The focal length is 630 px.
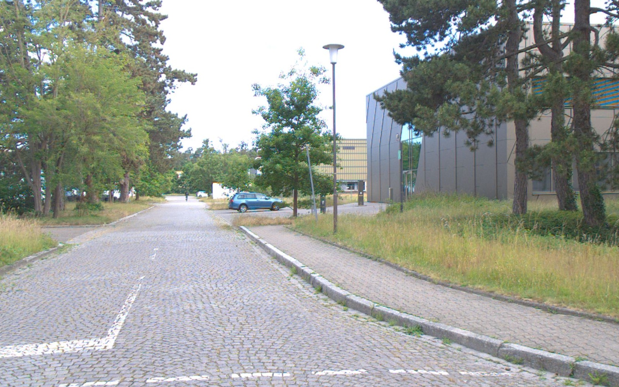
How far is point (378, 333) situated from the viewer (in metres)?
7.18

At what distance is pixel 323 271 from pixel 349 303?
268 centimetres

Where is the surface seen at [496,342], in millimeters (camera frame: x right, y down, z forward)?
(1964, 1487, 6599)

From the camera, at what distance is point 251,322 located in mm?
7638

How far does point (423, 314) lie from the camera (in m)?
7.92

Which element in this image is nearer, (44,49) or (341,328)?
(341,328)

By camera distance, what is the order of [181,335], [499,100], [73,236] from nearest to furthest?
[181,335] → [499,100] → [73,236]

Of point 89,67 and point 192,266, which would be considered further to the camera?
point 89,67

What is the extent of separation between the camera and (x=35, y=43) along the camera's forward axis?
30800 mm

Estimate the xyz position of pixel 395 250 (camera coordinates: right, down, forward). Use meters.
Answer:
(1.84, 1.16, 13.37)

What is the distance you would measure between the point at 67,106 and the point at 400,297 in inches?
927

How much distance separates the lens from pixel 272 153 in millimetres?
28506

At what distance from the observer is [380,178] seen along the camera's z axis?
57.1m

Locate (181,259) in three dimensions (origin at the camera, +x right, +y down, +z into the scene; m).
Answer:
(-3.02, 1.48, 14.80)

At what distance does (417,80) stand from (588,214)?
7.77 m

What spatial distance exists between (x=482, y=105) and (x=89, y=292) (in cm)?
1171

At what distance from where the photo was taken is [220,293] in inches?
385

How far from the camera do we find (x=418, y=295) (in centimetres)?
912

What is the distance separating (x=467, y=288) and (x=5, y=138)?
26109mm

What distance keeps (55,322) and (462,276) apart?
19.7 ft

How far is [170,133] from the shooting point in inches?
2508

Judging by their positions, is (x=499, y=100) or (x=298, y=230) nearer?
(x=499, y=100)

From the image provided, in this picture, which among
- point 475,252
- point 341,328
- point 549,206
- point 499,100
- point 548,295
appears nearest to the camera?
point 341,328
